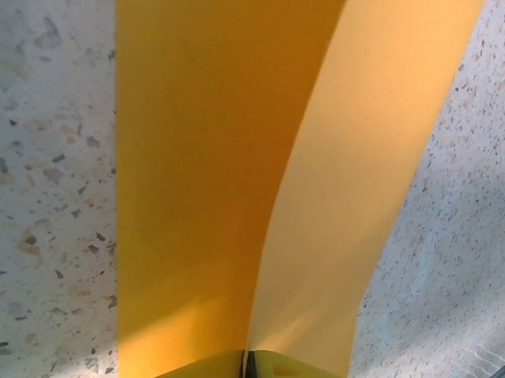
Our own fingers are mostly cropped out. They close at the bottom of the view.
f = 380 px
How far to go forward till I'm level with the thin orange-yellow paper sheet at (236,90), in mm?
29mm.
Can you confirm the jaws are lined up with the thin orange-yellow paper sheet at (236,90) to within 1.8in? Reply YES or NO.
NO
